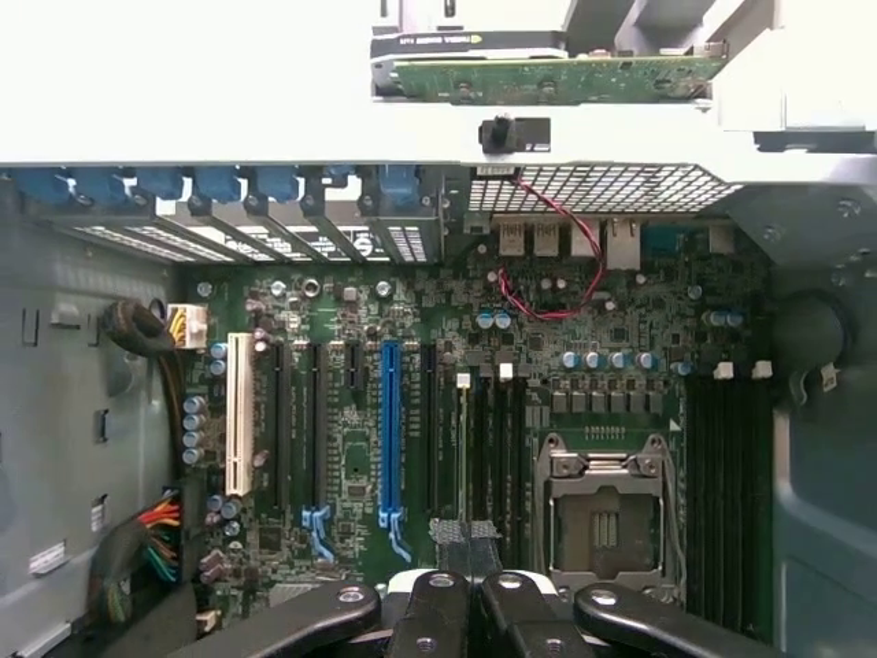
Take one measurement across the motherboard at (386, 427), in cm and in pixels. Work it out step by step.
Physical size ≈ 27.4 cm
Edges: (187, 438), (685, 412)
Size in pixels = √((685 - 187)² + (438 - 412)²) = 499 px
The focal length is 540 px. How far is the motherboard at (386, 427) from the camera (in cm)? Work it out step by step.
Depth = focal length × physical size / size in pixels = 540 × 27.4 / 499 = 29.7 cm
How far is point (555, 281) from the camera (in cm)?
29.5
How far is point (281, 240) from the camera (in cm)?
24.1
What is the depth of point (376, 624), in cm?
8.8
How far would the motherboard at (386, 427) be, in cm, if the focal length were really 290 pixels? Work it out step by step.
Depth = focal length × physical size / size in pixels = 290 × 27.4 / 499 = 15.9 cm
